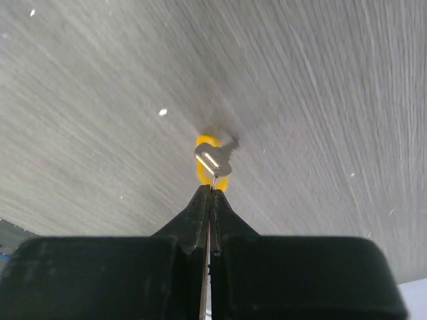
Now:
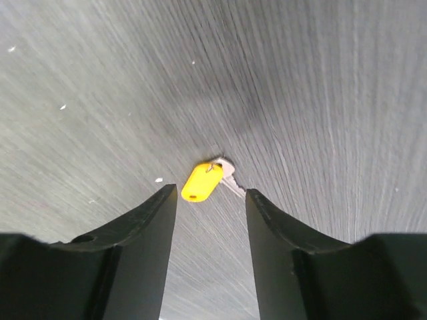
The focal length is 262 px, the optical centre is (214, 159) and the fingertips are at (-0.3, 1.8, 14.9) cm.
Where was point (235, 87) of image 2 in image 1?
out of view
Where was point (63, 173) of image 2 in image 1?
[54, 113]
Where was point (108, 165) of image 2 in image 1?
[101, 96]
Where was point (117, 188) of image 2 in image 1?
[118, 129]
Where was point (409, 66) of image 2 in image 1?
out of view
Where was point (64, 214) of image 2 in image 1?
[69, 173]
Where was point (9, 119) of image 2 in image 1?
out of view
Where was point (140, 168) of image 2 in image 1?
[138, 96]
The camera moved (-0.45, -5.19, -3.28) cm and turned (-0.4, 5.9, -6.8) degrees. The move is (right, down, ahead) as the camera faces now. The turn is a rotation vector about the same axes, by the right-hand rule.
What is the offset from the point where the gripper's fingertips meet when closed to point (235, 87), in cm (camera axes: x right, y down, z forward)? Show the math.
Match in image 1: out of view, so can't triangulate
Estimated depth: about 14.4 cm
Right of the camera = (x - centre x) * depth / focal length = (235 - 214) * 14.4 / 262 = 1.2 cm
Down from the camera = (y - centre y) * depth / focal length = (87 - 159) * 14.4 / 262 = -4.0 cm
Offset = (right, down, depth) - fingertips = (1.2, -4.0, 14.4) - (-0.3, 1.8, 14.9) = (1.5, -5.8, -0.5) cm
Would the fingertips close on that exact spot? no
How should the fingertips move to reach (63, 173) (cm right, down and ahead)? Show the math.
Match in image 1: (54, 113)
Lens distortion: small
Without the rotation = (54, 113) rotated by (0.4, -5.9, 6.8) degrees = (22, 86)
Parallax in y = 86 - 173 = -87 px
Pixels from centre = 86 - 159 = -73 px
Depth = (focal length * move down - pixels from centre * move ahead) / parallax = (262 * (-5.19) - (-73) * (-3.28)) / (-87) = (-1359.78 - 239.44) / (-87) = -1599.22 / (-87) = 18.4 cm
Right of the camera: about -10.8 cm
Down from the camera: about 0.9 cm
Offset = (right, down, depth) - fingertips = (-10.8, 0.9, 18.4) - (-0.3, 1.8, 14.9) = (-10.5, -0.9, 3.5) cm
Would the fingertips close on that exact spot? no
